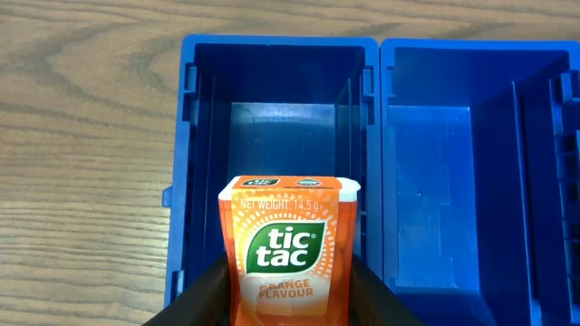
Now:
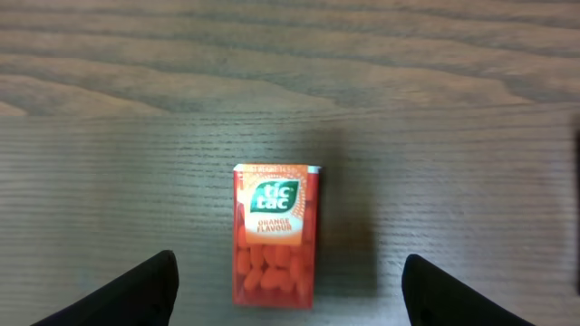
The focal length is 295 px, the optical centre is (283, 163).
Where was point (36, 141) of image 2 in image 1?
out of view
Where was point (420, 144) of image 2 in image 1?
out of view
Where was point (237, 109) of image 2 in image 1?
out of view
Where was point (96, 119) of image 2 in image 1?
out of view
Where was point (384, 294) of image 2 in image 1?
out of view
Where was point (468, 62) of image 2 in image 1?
out of view
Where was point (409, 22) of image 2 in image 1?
out of view
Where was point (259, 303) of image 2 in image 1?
out of view
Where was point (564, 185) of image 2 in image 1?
out of view
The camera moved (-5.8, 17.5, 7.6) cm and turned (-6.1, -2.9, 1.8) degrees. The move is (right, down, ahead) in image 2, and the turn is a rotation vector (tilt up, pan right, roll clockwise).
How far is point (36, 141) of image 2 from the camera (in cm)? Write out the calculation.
In image 1: out of view, so can't triangulate
Estimated depth: about 15.0 cm
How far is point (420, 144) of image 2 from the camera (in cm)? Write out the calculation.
In image 1: out of view, so can't triangulate
Estimated depth: about 13.6 cm
